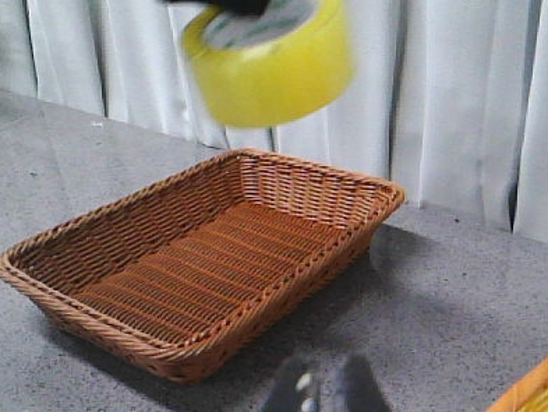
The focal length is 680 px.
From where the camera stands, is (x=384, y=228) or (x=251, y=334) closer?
(x=251, y=334)

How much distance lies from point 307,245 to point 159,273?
155mm

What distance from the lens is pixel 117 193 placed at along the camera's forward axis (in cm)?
88.8

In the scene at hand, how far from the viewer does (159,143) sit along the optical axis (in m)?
1.059

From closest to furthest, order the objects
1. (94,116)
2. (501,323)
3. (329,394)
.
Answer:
(329,394) → (501,323) → (94,116)

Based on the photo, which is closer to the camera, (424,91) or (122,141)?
(424,91)

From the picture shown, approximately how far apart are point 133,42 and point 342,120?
0.378 meters

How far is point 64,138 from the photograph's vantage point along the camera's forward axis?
1.092 metres

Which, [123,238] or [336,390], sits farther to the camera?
[123,238]

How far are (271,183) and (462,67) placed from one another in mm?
252

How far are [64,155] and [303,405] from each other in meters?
0.990

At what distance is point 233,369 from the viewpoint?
0.559 m

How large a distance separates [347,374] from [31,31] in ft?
3.961

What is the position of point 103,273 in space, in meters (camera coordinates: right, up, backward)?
(-0.165, -0.066, -0.680)

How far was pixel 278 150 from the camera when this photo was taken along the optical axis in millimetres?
935

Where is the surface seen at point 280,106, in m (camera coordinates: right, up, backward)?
(0.004, 0.061, -0.421)

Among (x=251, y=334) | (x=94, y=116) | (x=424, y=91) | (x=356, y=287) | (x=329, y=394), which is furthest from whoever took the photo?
(x=94, y=116)

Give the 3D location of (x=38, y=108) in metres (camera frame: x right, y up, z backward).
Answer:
(-0.414, 0.172, -1.245)

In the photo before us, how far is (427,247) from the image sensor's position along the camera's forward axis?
722 millimetres

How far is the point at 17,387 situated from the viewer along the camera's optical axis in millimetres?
559

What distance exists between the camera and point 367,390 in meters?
0.096

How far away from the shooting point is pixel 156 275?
682 mm

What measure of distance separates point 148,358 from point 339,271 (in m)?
0.225
